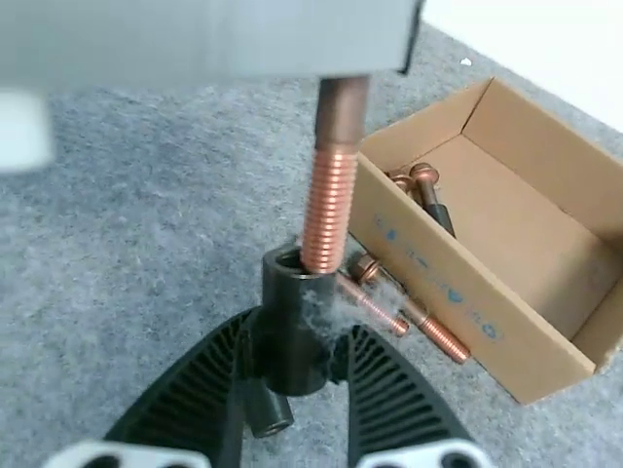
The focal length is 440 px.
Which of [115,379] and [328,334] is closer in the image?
[328,334]

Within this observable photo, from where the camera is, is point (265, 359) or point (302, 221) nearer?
point (265, 359)

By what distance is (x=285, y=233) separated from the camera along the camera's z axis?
262mm

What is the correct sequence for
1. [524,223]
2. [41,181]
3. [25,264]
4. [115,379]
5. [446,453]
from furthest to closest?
1. [524,223]
2. [41,181]
3. [25,264]
4. [115,379]
5. [446,453]

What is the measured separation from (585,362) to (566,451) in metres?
0.063

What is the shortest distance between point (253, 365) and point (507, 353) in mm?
147

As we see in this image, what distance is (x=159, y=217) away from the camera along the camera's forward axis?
0.819 feet

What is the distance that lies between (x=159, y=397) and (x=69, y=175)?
21.4 centimetres

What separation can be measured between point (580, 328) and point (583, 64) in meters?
0.248

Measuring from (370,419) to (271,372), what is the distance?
0.111ft

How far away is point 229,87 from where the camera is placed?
0.336m

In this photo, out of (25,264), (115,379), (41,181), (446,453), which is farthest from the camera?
(41,181)

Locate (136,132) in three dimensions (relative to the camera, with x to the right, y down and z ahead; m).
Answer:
(-0.122, -0.066, 0.287)

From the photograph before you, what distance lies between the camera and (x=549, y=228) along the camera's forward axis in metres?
0.308

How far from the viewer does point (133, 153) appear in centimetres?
27.5

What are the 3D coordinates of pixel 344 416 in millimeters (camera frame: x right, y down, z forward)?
(10, 85, 205)

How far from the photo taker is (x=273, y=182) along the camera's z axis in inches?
11.22

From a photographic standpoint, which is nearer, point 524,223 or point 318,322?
point 318,322

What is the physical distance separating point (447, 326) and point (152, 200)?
0.181 meters

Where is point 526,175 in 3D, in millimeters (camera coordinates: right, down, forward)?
(148, -43, 323)

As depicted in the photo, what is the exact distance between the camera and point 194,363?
0.097 meters

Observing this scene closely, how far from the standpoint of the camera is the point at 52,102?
28.7cm

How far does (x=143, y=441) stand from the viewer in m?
0.076
